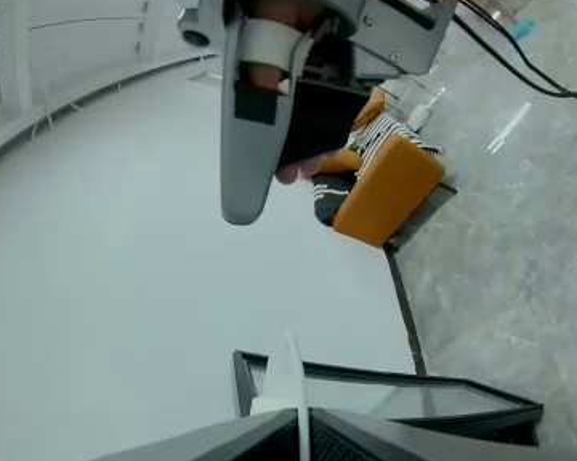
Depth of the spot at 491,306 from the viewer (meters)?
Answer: 0.890 m.
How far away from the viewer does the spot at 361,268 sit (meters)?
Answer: 1.459 m.
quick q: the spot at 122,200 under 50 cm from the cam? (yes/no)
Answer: No.
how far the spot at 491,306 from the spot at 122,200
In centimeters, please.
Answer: 187.1 cm.
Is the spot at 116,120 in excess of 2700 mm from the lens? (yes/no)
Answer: No.
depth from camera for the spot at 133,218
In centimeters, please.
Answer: 107.9 cm.
